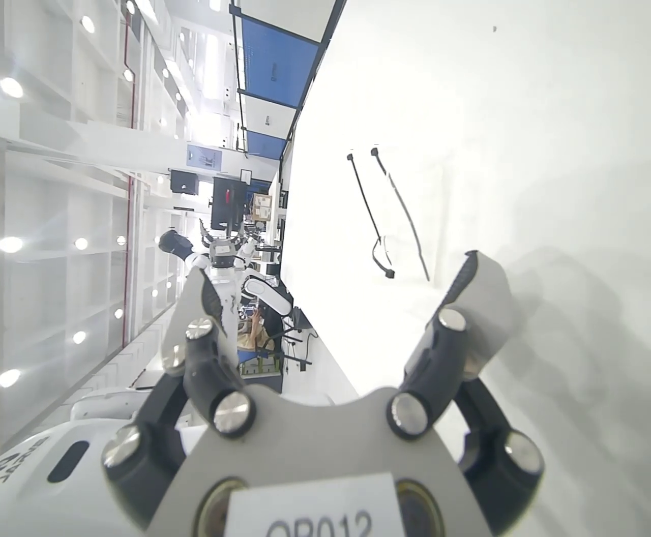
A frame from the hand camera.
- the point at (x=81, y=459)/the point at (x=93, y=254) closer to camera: the point at (x=81, y=459)
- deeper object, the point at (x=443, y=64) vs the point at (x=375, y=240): the point at (x=375, y=240)
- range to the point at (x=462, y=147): 145 millimeters
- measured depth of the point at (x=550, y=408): 92 millimeters
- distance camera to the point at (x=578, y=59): 93 millimeters
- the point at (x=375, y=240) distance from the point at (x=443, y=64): 146 millimeters
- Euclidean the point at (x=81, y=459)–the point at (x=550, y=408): 598 millimeters
